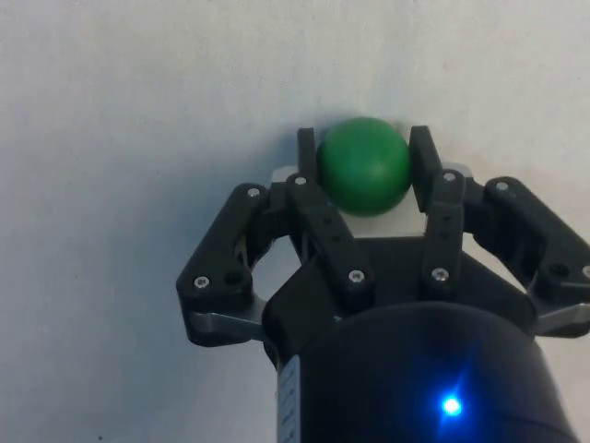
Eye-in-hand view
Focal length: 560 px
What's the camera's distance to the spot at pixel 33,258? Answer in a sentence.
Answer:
Along the camera's viewing axis, the spot at pixel 33,258 is 312 mm out.
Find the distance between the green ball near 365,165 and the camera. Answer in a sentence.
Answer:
Looking through the camera, the green ball near 365,165 is about 246 mm away.
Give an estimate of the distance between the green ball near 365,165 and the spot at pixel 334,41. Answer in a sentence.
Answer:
The real-world distance between the green ball near 365,165 and the spot at pixel 334,41 is approximately 56 mm.
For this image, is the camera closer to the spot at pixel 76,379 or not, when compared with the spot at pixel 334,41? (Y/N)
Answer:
N
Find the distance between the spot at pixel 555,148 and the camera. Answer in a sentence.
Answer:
The spot at pixel 555,148 appears at a camera distance of 278 mm.
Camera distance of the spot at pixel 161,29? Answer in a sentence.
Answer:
The distance between the lens and the spot at pixel 161,29 is 244 mm.
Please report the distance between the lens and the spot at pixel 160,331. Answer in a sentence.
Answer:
From the viewpoint of this photo, the spot at pixel 160,331 is 344 mm away.
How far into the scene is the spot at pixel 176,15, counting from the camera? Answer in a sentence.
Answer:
The estimated depth of the spot at pixel 176,15 from the camera is 241 mm.
